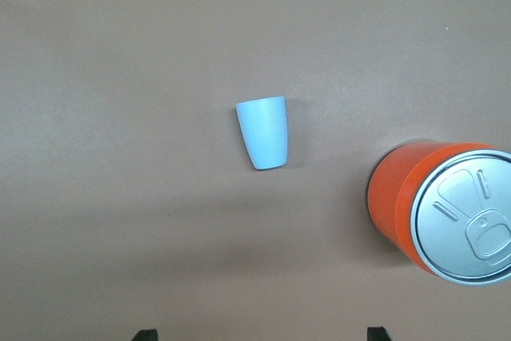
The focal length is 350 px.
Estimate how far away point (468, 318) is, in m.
0.653
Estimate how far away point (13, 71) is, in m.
0.589
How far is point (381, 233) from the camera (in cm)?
62.8
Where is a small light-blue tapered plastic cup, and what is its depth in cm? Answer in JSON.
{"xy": [261, 116], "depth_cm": 52.7}
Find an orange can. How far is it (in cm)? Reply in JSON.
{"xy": [464, 207], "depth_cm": 41.1}
